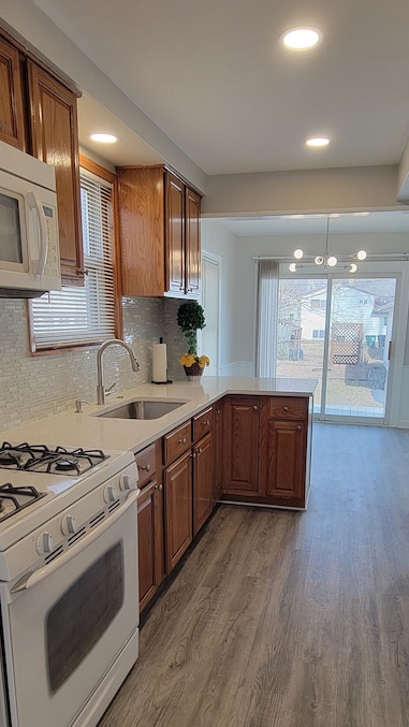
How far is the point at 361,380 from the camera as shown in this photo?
6818 mm

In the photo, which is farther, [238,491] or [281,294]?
[281,294]

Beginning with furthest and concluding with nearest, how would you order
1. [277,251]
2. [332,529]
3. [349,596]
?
[277,251]
[332,529]
[349,596]

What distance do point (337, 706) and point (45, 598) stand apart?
1.24m

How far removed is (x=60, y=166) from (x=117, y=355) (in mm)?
1396

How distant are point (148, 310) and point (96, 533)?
8.22 ft

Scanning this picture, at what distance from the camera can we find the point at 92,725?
159cm

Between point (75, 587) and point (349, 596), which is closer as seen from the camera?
point (75, 587)

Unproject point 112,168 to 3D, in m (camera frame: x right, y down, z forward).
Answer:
(-0.58, -1.20, 3.37)

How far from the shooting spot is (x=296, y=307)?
7.06 meters

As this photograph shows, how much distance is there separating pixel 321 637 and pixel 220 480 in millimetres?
1666

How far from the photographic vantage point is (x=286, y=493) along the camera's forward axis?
3.68m

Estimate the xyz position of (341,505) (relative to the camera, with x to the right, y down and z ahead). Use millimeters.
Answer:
(1083, 1127, 3813)

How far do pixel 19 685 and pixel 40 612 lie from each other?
0.58 ft

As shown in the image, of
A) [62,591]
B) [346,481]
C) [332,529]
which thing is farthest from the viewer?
[346,481]

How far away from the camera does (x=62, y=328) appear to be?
2.74m

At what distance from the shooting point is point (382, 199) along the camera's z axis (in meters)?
3.79

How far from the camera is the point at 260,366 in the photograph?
283 inches

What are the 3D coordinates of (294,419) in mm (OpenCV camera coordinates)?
(657, 421, 3598)

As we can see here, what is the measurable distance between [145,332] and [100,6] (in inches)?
82.9

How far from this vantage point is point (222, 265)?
639 cm

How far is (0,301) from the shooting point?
2183mm

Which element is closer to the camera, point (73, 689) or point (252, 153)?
point (73, 689)
